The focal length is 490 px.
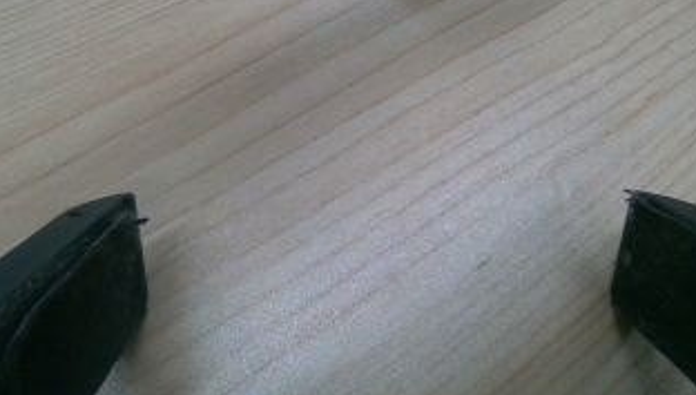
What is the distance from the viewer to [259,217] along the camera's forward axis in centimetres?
10.3

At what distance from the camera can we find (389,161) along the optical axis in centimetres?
11.0

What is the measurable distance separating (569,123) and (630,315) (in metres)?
0.045

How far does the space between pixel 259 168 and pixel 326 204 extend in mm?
17

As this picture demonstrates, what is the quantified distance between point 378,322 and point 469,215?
30 millimetres

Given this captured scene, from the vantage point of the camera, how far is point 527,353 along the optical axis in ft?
0.305

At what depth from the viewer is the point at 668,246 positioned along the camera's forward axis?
0.071 meters

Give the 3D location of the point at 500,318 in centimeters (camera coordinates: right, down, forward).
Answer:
(2.9, 2.3, 9.6)

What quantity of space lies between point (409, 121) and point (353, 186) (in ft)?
0.071

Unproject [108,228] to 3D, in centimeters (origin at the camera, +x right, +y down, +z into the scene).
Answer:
(-3.8, 0.5, 7.4)

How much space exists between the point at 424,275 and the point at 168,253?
0.173ft

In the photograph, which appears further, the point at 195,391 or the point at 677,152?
the point at 677,152

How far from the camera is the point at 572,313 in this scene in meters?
0.096

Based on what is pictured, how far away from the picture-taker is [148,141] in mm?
110

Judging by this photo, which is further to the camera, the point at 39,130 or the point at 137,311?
the point at 39,130

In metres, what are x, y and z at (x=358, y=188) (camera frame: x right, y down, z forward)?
(0.002, -0.002, 0.107)

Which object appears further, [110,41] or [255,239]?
[110,41]

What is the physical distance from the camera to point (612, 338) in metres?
0.095

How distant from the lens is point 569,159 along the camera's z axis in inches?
4.38

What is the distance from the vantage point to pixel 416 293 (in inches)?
3.83

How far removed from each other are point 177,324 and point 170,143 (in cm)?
4.2
